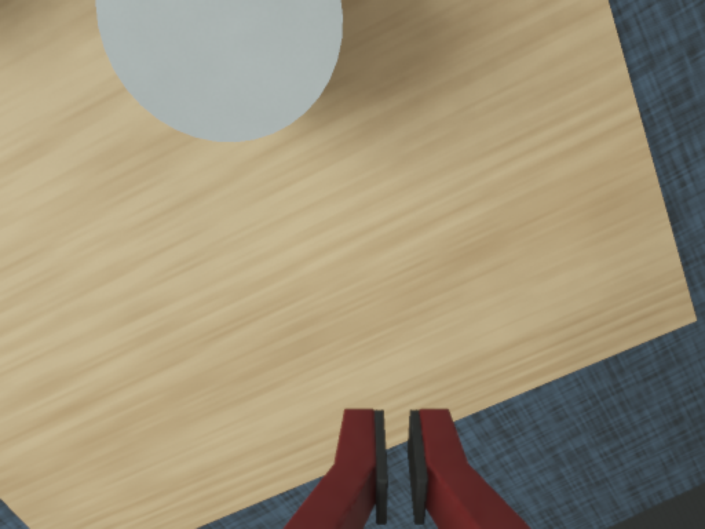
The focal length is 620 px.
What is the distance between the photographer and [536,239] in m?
0.249

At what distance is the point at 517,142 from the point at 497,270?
0.173 feet

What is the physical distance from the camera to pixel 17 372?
0.261 metres

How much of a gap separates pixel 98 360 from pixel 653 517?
1.315 metres

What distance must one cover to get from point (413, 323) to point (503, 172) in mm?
72

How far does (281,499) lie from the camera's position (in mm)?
300

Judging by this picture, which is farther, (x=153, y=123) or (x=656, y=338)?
(x=656, y=338)

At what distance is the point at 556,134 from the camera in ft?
0.762

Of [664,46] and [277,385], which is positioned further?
[277,385]

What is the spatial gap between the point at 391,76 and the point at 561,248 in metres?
0.098

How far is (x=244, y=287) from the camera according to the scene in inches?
9.87

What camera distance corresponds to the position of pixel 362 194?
238mm

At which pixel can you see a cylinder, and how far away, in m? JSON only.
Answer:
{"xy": [223, 61], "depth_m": 0.163}

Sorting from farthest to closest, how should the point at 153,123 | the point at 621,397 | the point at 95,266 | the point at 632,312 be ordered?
the point at 621,397 → the point at 632,312 → the point at 95,266 → the point at 153,123

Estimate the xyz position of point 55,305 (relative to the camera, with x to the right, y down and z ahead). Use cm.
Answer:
(-11.9, 1.6, 24.9)

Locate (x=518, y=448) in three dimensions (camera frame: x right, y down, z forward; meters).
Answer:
(0.079, 0.087, 0.296)

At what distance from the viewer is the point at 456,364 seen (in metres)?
0.271

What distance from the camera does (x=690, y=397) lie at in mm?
289
